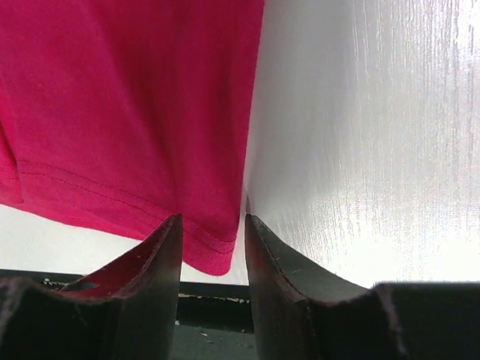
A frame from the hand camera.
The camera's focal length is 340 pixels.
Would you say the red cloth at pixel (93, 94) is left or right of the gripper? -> Left
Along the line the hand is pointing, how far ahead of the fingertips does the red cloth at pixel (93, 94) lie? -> About 0.035 m
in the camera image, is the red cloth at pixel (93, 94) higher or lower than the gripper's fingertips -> Higher
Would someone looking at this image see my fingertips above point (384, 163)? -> No
